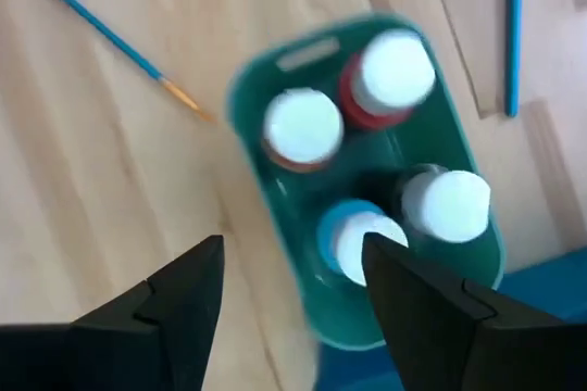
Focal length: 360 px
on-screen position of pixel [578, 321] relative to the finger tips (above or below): below
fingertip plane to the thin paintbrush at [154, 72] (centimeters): 14.6
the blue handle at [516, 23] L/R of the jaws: right
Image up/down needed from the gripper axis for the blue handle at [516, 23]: up
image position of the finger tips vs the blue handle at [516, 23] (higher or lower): lower
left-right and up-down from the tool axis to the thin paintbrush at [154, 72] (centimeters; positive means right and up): -8.4, 4.8
